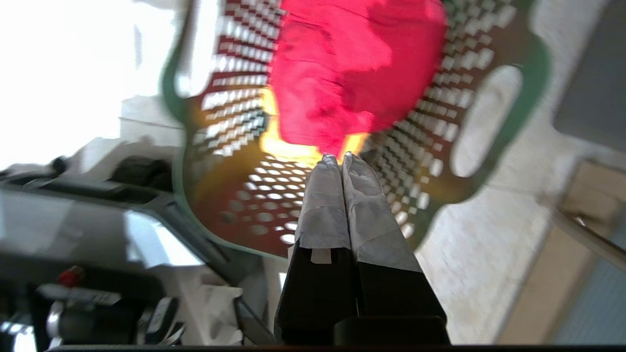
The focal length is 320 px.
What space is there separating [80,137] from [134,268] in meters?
0.354

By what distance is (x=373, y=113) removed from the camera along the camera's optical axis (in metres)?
0.441

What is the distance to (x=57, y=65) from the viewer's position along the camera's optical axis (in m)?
0.603

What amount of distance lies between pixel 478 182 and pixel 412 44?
0.709ft

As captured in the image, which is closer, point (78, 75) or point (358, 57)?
point (358, 57)

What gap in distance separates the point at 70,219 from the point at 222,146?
0.793ft

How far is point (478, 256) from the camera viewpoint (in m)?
0.668

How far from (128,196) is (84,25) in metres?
0.363

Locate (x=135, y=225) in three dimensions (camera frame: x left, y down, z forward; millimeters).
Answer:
(248, 68, 440)

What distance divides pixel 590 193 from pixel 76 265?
846mm

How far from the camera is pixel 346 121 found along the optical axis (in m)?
0.457

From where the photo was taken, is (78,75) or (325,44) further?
(78,75)

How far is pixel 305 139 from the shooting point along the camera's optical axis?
488 mm

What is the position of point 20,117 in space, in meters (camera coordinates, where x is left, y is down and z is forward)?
(0.599, -0.121, 0.645)

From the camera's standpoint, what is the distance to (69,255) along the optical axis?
1.487ft

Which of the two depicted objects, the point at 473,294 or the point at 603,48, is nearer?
the point at 603,48

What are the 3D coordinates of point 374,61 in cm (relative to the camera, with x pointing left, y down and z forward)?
(-8.1, -14.8, 40.6)

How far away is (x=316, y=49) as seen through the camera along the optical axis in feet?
1.412

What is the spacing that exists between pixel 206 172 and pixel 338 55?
228 mm

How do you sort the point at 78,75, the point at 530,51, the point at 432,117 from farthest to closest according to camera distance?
the point at 78,75 > the point at 432,117 > the point at 530,51

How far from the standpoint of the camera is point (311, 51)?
1.419ft

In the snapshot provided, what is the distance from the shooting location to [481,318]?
2.337ft

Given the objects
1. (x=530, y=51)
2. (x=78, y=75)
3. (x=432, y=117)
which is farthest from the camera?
(x=78, y=75)
